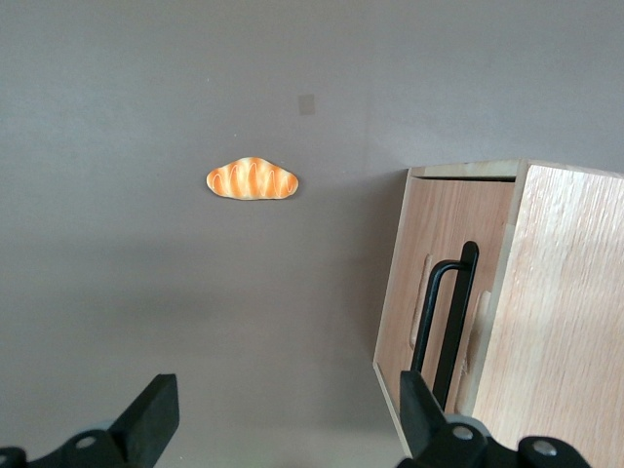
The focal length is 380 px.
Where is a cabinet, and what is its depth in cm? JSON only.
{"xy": [570, 323], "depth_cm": 29.8}
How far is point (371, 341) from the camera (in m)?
0.647
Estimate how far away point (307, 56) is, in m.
0.570
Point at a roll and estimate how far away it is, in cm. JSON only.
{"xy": [252, 180], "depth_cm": 56.0}
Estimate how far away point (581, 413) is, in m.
0.312
